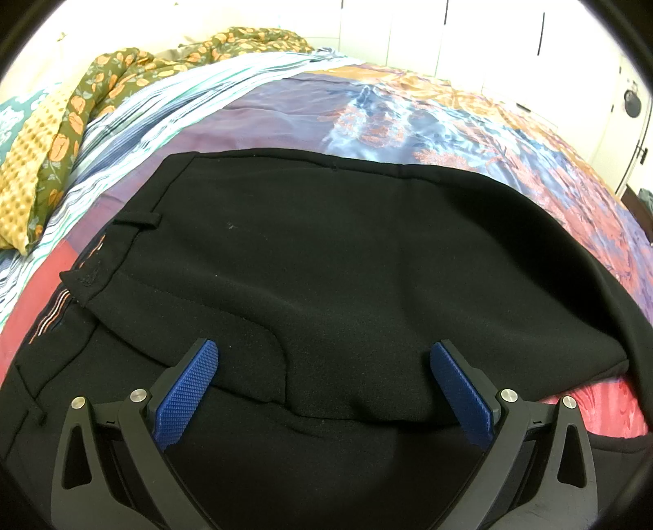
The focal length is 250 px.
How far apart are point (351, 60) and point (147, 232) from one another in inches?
50.13

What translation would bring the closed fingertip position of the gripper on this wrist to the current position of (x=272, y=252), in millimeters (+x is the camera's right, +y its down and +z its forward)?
(-30, -45, 18)

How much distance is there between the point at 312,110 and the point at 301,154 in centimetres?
15.5

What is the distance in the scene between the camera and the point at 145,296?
4.85 inches

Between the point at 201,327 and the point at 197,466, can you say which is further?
the point at 201,327

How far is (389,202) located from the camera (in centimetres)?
18.3

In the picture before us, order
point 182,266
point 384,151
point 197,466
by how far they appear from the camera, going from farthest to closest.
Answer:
point 384,151 > point 182,266 > point 197,466

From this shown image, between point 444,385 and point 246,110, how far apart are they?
402 mm

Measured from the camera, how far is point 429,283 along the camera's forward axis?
142 millimetres

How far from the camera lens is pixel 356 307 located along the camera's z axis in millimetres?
129

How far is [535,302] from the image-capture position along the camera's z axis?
0.433 ft

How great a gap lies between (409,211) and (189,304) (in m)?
0.163

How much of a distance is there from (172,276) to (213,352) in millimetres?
60

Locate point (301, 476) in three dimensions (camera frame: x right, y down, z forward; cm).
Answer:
(-0.9, 8.7, 7.9)

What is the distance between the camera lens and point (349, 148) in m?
0.238

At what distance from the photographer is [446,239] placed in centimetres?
16.3

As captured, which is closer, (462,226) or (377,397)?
(377,397)

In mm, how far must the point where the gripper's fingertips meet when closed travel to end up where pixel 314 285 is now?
27

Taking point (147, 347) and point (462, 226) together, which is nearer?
point (147, 347)

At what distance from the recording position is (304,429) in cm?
9.5

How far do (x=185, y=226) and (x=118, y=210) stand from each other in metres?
0.093

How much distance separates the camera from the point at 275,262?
14.5 cm

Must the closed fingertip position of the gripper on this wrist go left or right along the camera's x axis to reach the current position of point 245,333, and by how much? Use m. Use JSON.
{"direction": "left", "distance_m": 0.037}

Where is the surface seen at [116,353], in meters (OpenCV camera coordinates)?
(-0.121, 0.049, 0.104)

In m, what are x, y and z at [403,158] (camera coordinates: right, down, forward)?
(0.084, -0.115, 0.234)

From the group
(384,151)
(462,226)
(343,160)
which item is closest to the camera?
(462,226)

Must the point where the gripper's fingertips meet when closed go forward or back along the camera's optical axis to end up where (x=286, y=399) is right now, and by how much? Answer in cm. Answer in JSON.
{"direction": "back", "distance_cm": 2.9}
